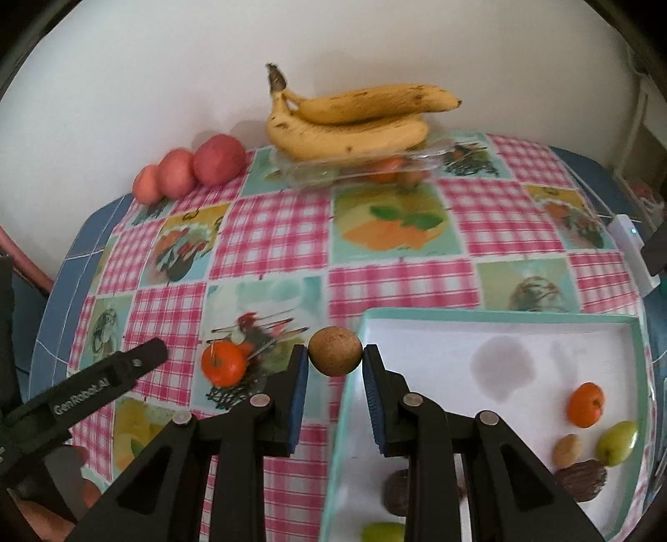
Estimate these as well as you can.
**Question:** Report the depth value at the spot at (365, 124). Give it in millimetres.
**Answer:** 238 millimetres.

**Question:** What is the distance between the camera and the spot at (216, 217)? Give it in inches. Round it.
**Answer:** 11 inches.

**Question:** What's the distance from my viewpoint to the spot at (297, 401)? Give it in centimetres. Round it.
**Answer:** 9 centimetres.

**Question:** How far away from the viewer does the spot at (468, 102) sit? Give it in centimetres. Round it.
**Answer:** 27 centimetres.

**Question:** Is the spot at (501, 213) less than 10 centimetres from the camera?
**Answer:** No.

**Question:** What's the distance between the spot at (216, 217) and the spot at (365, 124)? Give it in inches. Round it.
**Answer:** 8 inches.

